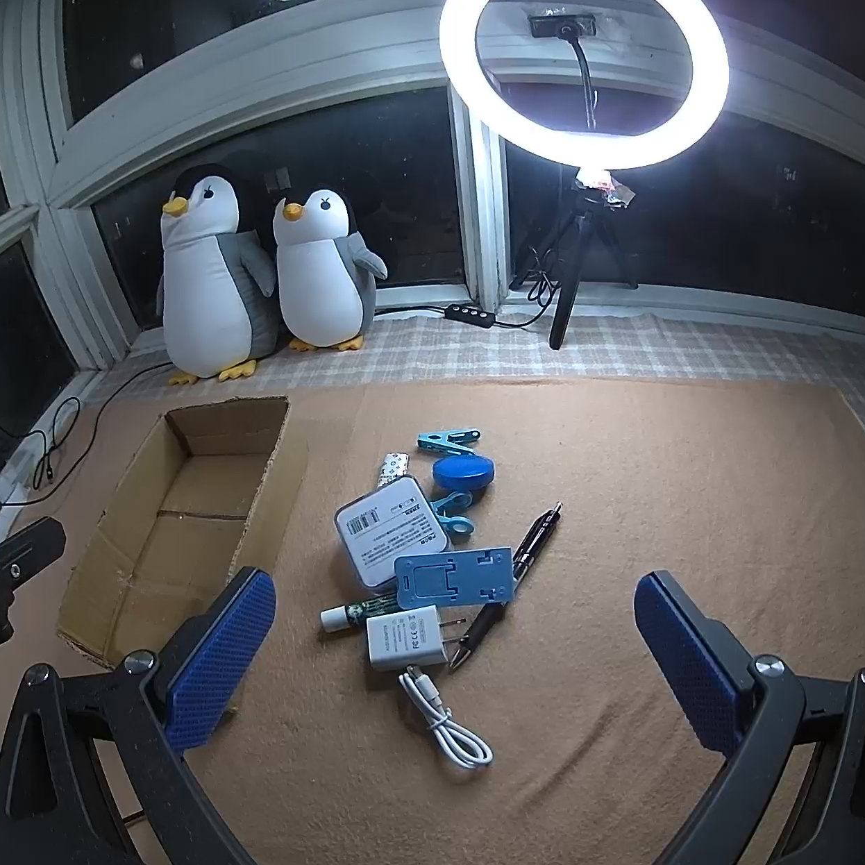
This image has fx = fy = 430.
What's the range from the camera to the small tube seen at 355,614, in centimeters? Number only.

26.8

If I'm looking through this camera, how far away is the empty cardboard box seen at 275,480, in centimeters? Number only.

31.3

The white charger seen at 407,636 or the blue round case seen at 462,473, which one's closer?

white charger

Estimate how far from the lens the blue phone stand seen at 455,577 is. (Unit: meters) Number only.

0.270

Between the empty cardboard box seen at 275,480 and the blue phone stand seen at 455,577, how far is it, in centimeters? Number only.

15.8

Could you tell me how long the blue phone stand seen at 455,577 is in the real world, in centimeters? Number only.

7.8

